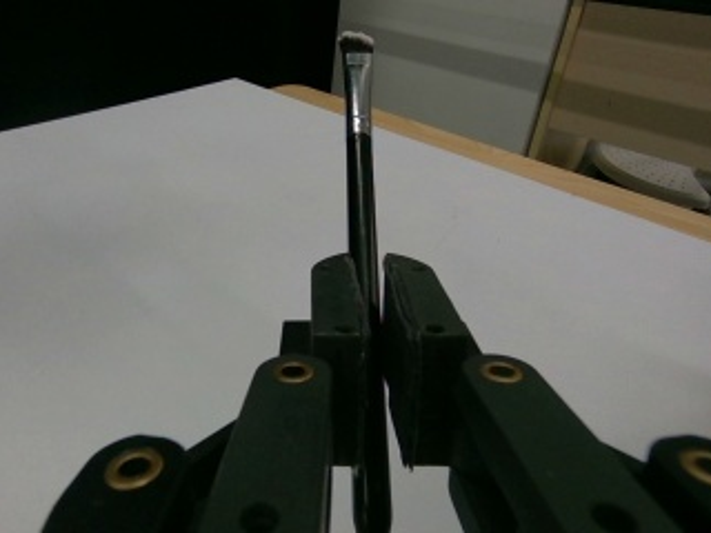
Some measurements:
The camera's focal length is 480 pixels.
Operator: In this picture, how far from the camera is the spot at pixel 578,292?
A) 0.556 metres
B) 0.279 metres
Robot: B
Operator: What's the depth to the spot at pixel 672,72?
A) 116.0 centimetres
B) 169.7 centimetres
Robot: A
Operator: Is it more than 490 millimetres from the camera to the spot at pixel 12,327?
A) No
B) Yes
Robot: A
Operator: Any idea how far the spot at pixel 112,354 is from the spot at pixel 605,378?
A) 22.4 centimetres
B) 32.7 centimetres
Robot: A
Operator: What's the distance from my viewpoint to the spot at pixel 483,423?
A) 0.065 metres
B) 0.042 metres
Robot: A
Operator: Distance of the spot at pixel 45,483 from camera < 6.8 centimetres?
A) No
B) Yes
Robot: A
